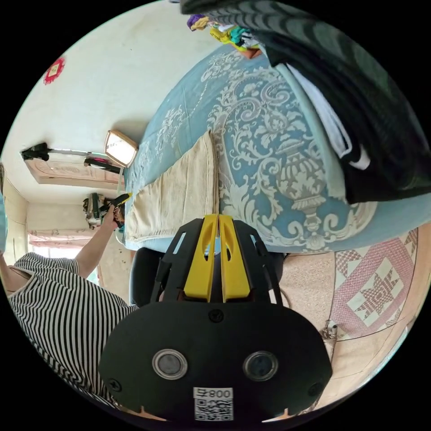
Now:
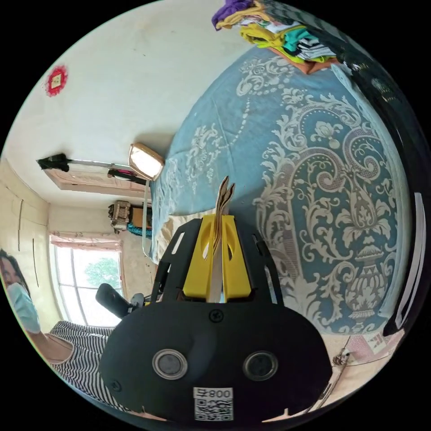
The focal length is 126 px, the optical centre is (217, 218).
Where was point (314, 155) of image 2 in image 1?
[240, 104]
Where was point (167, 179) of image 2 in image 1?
[140, 161]
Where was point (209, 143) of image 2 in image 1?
[175, 120]
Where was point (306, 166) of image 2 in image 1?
[235, 111]
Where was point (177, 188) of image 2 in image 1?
[147, 165]
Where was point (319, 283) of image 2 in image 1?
[249, 184]
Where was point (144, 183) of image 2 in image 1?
[118, 171]
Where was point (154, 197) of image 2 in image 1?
[127, 183]
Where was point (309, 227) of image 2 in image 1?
[235, 146]
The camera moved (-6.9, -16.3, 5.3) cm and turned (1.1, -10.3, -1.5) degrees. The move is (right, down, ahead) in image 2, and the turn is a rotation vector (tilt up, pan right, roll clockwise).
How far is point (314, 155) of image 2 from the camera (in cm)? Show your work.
Match in image 1: (240, 104)
Lens distortion: too large to triangulate
Depth by eye ≈ 17.0 cm
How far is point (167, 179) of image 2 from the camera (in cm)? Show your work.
Match in image 1: (140, 161)
Lens distortion: too large to triangulate
Depth by eye ≈ 94.9 cm
